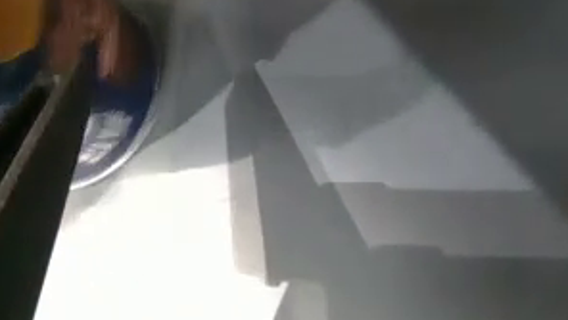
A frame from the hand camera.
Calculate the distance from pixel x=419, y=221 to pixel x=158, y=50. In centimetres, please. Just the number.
10.3
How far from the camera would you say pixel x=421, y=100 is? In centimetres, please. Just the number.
19.9
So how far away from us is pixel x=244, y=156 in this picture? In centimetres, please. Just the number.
20.4
